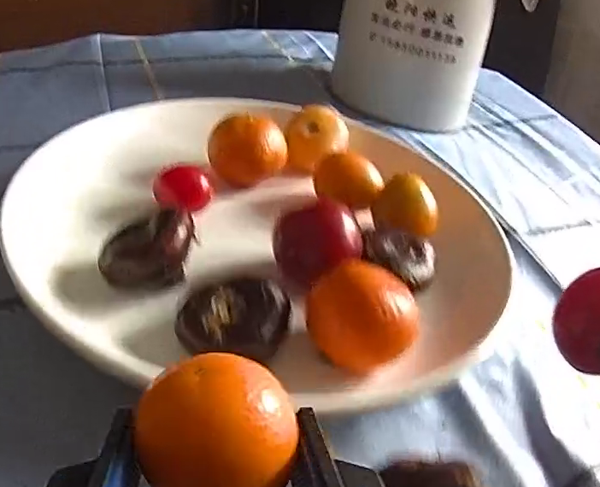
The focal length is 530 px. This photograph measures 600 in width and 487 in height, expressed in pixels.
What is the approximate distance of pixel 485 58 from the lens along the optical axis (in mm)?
1334

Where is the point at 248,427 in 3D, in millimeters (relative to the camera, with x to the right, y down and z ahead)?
(-10, 36, 98)

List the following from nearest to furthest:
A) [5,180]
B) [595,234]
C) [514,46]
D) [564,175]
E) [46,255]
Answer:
[46,255]
[5,180]
[595,234]
[564,175]
[514,46]

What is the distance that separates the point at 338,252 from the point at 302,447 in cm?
13.4

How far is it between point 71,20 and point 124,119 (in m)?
0.847

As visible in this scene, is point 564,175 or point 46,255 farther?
point 564,175

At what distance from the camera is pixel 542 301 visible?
0.960 feet

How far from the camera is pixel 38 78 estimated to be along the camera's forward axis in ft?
1.414

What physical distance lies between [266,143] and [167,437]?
0.736 feet

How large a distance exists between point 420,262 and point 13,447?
0.644 feet

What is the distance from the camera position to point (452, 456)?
196mm

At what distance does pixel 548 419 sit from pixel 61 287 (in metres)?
0.231

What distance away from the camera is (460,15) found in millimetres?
407

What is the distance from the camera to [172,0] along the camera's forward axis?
1.044m

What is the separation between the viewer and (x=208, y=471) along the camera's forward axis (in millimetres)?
93

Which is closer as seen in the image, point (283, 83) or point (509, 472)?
point (509, 472)

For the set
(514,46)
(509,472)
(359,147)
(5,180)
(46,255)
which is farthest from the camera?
(514,46)

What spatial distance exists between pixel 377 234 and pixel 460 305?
5.3cm

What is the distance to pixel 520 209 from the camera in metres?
0.381

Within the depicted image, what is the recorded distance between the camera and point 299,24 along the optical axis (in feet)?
3.688

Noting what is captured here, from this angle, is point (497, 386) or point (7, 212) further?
point (497, 386)

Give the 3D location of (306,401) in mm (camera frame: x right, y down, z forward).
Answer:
(3, 49, 160)

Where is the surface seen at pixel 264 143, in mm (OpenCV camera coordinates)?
(-19, -57, 297)
